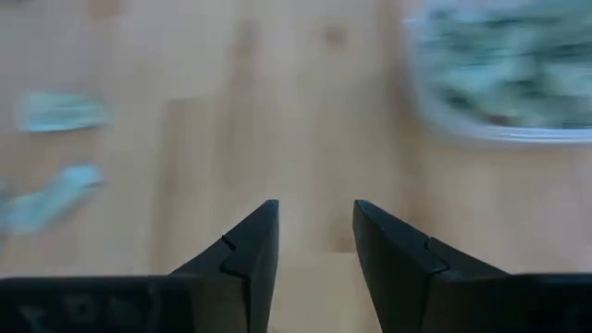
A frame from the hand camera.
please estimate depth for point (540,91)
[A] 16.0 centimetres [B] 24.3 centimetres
A
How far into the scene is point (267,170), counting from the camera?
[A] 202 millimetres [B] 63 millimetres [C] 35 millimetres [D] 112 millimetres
A
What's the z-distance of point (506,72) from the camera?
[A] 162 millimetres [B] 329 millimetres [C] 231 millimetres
A
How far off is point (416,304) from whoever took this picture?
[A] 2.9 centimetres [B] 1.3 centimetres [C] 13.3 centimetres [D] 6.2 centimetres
D
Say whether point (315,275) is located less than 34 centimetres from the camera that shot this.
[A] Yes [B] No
A
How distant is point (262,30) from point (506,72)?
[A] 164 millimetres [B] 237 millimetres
A
